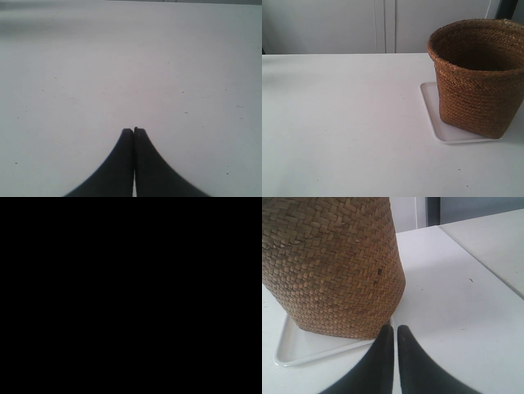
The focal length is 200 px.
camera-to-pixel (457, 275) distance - 44.4 centimetres.
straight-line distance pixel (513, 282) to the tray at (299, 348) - 40.4 centimetres.
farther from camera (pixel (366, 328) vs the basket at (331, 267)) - Pixel (366, 328).
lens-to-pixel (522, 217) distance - 67.2 centimetres.
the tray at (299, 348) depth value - 32.8 centimetres.
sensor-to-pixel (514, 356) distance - 26.6 centimetres.
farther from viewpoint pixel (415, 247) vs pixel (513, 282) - Pixel (415, 247).
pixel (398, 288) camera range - 33.6 centimetres.
